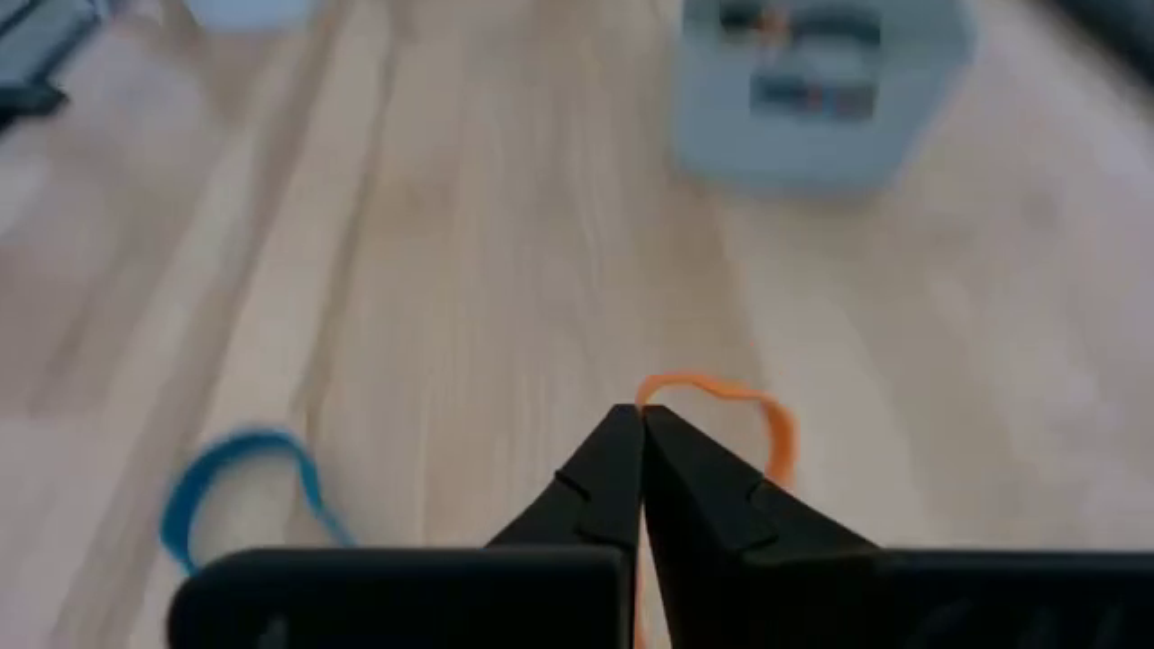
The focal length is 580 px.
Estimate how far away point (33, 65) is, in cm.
39.8
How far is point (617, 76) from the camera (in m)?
0.39
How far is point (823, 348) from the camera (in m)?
0.26
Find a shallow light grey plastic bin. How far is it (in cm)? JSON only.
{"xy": [760, 146], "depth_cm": 29.9}
